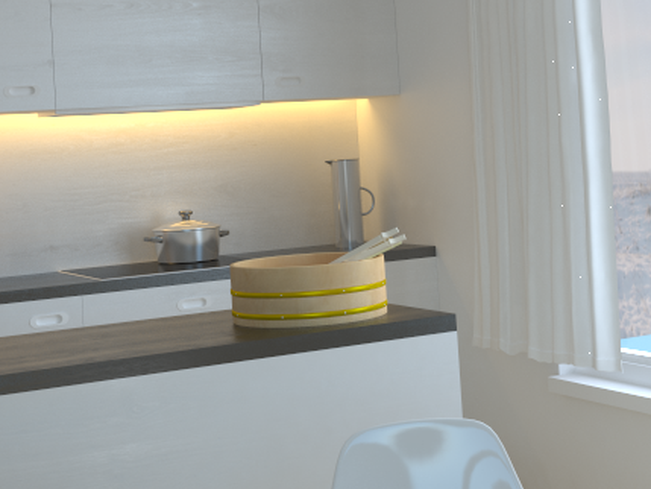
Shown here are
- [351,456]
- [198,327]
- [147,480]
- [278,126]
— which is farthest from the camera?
[278,126]

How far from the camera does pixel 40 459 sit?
2.75 metres

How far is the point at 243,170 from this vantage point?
550 cm

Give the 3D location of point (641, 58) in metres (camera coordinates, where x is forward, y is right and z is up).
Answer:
(4.17, 0.99, 0.58)

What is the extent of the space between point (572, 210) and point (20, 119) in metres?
2.14

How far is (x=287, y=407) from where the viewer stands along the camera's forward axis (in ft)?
9.79

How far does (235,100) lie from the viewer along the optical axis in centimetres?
505

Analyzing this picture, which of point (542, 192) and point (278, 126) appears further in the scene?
point (278, 126)

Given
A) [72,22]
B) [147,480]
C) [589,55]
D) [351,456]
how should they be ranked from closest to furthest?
[351,456] < [147,480] < [589,55] < [72,22]

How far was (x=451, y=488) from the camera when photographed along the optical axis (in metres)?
2.24

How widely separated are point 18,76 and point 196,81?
25.9 inches

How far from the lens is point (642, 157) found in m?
4.21

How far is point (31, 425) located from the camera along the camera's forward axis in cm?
274

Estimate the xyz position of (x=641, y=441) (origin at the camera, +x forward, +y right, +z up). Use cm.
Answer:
(423, 98, -60)

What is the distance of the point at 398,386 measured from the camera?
311 cm

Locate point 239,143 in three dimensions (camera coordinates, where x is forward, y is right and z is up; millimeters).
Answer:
(5485, -353, 413)

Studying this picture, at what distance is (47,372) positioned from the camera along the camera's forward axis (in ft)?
9.01

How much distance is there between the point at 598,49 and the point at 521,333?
102 centimetres

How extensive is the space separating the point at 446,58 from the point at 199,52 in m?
0.93

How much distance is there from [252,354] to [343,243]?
2.54 meters

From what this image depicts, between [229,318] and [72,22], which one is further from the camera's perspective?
[72,22]

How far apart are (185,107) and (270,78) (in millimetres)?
356

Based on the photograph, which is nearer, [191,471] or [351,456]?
[351,456]
